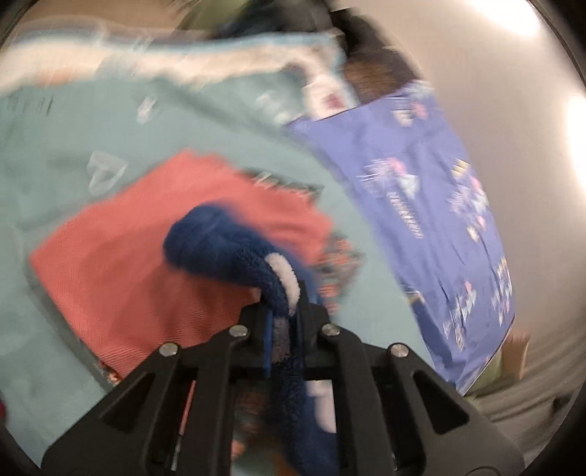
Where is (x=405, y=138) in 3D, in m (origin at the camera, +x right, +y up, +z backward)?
(0.464, 0.355, -0.708)

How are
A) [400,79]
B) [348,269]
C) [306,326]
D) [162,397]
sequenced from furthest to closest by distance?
[400,79] → [348,269] → [306,326] → [162,397]

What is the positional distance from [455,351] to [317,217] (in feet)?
2.708

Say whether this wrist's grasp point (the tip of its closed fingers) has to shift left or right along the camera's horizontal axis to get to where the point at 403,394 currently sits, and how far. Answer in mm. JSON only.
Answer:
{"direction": "right", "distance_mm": 35}

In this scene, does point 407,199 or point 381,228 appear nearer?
point 381,228

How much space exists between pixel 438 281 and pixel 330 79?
0.740 meters

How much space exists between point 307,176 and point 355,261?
16.0 centimetres

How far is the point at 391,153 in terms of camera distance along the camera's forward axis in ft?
2.177

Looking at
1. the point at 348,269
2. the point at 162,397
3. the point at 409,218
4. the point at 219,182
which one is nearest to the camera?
the point at 162,397

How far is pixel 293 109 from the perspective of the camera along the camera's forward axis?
19.13 inches

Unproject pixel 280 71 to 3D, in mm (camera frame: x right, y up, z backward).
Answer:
(-8, 427, -486)

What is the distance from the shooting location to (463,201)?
71.2 cm

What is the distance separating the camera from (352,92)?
68.4 cm

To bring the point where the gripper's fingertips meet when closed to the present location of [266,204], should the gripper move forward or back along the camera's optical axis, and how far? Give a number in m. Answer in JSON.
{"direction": "forward", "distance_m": 0.094}

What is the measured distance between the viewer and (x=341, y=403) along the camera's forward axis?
4.7cm

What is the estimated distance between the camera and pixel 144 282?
12.5 centimetres

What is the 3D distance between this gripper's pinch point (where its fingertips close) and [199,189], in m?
0.125

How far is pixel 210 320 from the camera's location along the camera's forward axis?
127mm

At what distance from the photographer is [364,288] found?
27.2 centimetres

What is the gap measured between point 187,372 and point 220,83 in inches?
20.02

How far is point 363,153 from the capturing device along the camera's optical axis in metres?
0.600

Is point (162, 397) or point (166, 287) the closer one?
point (162, 397)

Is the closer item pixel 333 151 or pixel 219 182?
pixel 219 182

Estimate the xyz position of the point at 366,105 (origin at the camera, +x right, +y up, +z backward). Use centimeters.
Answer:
(30.3, 46.7, -69.2)

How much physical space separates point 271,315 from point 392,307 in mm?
267

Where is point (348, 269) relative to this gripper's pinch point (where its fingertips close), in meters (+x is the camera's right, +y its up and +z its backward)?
(0.078, -0.009, -0.126)

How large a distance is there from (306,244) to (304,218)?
2.8 centimetres
